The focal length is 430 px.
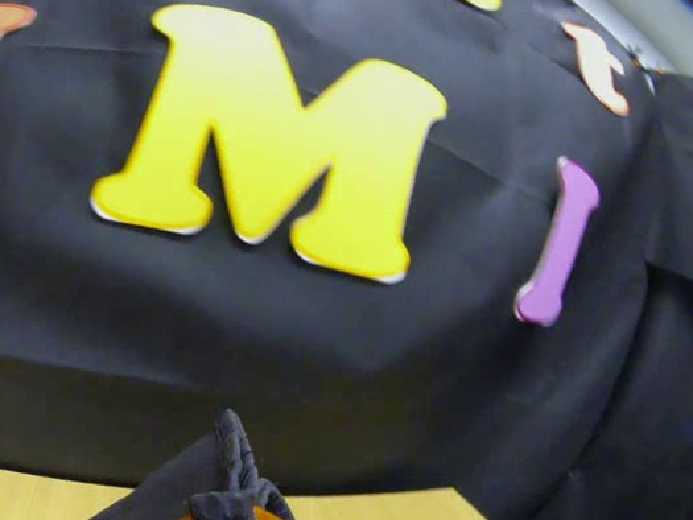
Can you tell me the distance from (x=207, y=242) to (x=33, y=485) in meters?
0.414

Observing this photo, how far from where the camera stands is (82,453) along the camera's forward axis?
0.384 meters

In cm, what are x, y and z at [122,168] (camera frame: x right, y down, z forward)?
(-20.5, -11.1, 35.9)

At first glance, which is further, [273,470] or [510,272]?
[510,272]

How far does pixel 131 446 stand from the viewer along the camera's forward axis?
0.409m

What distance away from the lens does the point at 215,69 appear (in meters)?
0.397

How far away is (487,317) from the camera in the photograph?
59.3cm

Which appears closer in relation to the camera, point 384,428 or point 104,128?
point 104,128

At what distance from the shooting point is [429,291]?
0.536 metres

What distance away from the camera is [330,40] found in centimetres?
47.2

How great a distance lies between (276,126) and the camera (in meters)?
0.430

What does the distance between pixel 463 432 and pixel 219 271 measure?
1.729 ft

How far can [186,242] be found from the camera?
1.287ft

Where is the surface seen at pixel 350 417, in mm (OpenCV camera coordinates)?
(12, 238, 536)

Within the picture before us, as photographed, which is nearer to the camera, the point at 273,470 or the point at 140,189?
the point at 140,189

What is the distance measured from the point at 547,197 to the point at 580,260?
0.440 feet

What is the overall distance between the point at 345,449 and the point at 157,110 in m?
0.549

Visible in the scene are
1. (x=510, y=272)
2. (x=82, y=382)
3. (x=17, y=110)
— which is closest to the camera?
(x=17, y=110)

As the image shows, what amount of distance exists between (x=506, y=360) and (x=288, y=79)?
553 millimetres

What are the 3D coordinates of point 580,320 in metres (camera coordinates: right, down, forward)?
(0.450, 0.096, 0.711)

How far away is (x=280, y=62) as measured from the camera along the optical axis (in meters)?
0.429

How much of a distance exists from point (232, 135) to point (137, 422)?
1.246 feet

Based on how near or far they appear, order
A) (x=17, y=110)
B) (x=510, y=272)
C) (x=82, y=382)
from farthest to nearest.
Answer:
(x=510, y=272) > (x=82, y=382) > (x=17, y=110)
